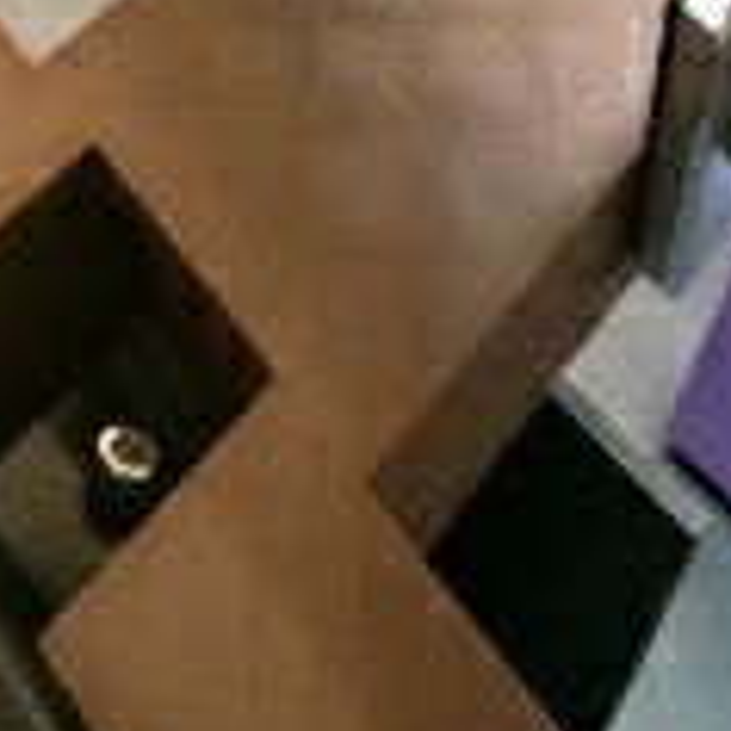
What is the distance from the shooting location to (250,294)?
0.375 feet

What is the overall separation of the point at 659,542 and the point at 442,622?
43 mm

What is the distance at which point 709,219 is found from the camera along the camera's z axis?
0.415ft

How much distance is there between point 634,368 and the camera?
0.955 ft

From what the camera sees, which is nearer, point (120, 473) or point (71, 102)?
point (71, 102)

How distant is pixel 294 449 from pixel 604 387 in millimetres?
182

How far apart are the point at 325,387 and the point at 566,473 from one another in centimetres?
4.3

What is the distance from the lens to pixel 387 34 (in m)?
0.128

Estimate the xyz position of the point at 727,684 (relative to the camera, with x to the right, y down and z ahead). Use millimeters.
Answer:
(76, 50, 199)

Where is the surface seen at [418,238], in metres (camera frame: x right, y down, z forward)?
(0.006, -0.012, 0.116)

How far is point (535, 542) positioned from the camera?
0.141 m

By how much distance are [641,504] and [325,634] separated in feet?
0.169

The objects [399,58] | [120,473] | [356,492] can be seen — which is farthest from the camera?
[120,473]

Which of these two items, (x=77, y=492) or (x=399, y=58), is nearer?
(x=399, y=58)

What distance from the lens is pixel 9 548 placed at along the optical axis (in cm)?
13.9

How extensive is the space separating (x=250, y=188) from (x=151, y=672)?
4.5cm

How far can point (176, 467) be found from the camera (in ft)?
0.535

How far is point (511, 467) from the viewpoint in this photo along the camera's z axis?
0.464 feet

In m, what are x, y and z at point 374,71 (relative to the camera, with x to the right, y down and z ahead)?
(0.001, -0.029, 0.125)

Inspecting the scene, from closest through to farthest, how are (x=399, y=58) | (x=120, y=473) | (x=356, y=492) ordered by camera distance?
(x=356, y=492), (x=399, y=58), (x=120, y=473)

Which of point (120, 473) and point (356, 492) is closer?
point (356, 492)

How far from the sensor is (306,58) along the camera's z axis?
127 millimetres
